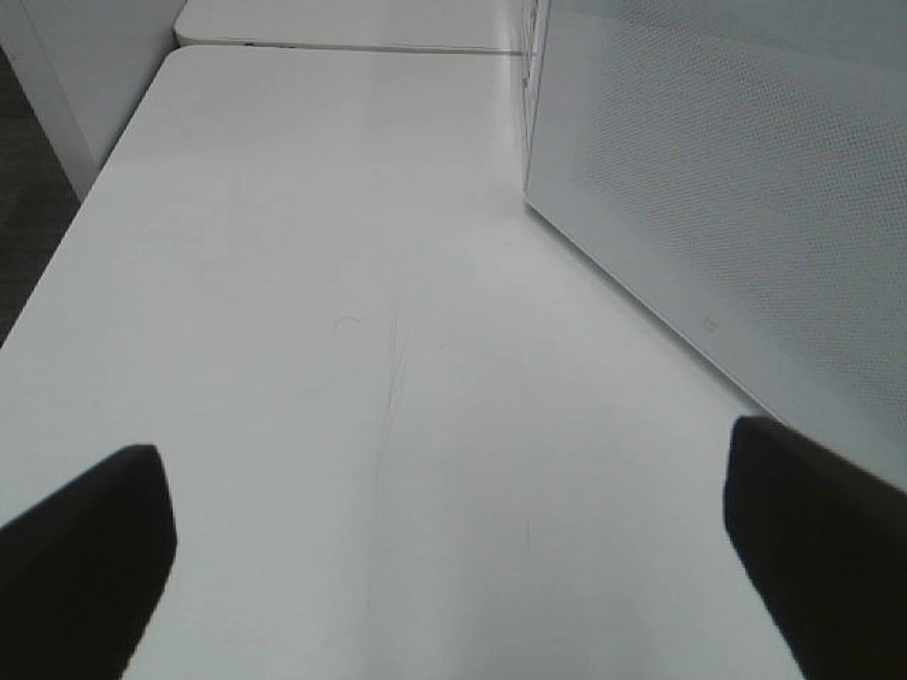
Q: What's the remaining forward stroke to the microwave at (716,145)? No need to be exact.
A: I'd say 0.27 meters.
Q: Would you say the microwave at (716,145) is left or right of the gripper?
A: Hmm, right.
